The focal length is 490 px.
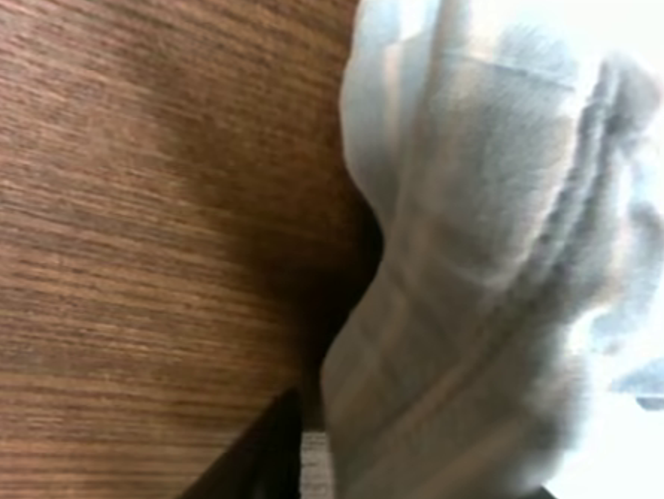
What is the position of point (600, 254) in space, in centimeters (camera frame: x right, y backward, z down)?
(4.2, -7.1, 0.1)

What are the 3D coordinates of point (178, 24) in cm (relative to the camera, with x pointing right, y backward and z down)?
(-2.2, -7.0, -3.2)

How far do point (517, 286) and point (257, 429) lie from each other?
0.150 ft

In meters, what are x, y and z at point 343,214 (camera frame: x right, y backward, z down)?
(0.002, -0.088, -0.006)

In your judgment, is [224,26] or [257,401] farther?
[257,401]

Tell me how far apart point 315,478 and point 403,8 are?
9.7 centimetres

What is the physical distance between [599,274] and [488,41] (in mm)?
40

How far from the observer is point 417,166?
7.4 cm

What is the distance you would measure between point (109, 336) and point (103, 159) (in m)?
0.030

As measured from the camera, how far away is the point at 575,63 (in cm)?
7.4

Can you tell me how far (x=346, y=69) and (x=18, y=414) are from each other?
0.079 metres

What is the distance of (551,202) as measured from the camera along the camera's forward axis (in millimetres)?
69

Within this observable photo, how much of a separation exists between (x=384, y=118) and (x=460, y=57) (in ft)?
0.049

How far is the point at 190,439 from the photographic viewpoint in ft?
0.315

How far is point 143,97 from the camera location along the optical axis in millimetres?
73

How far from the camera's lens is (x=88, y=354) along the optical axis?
0.085m

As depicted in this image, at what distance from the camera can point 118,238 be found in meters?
0.079

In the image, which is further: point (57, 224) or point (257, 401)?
point (257, 401)

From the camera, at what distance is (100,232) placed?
0.256ft

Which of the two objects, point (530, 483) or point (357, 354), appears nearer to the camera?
point (530, 483)

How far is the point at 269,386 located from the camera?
0.097m
